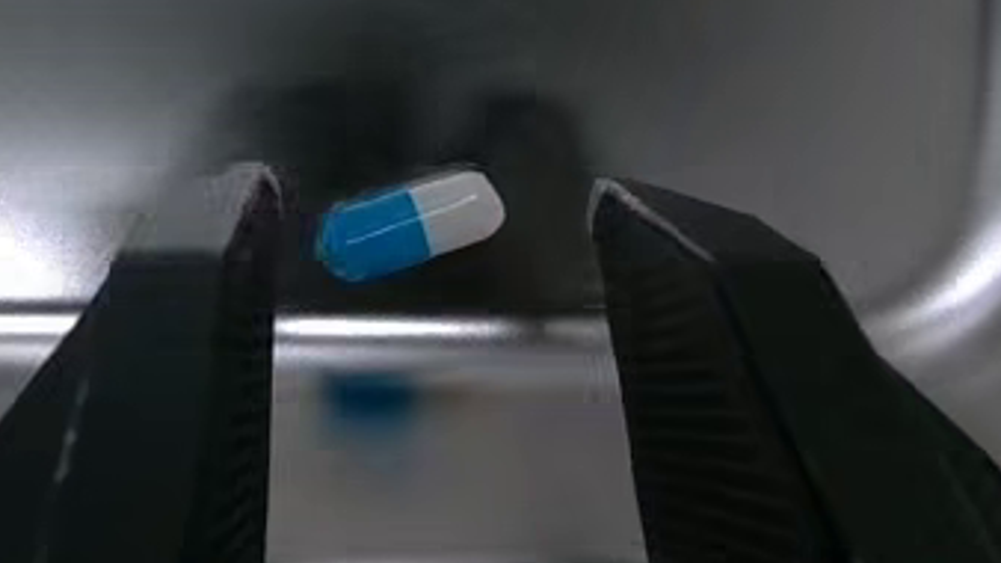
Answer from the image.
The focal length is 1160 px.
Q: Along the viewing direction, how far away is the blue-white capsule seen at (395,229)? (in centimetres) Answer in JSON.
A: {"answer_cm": 11.8}
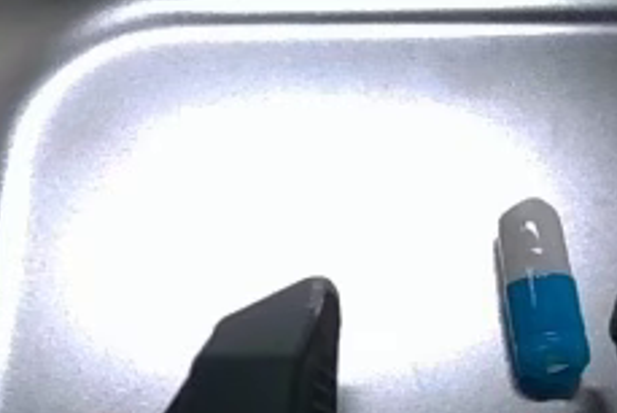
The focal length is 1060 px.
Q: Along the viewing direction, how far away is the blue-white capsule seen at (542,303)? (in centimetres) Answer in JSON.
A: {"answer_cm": 11.7}
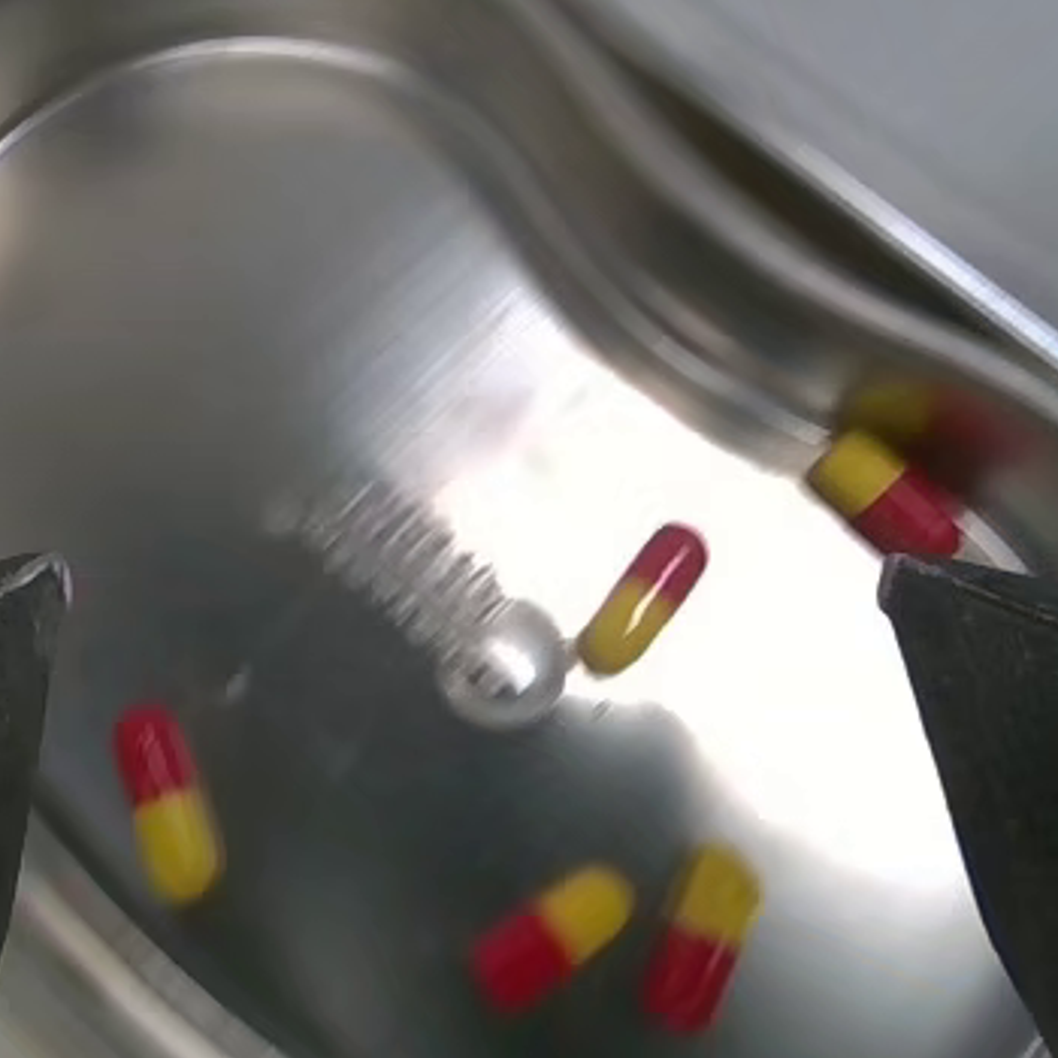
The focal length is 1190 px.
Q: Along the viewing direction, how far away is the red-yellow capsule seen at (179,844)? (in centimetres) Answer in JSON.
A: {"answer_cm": 13.8}
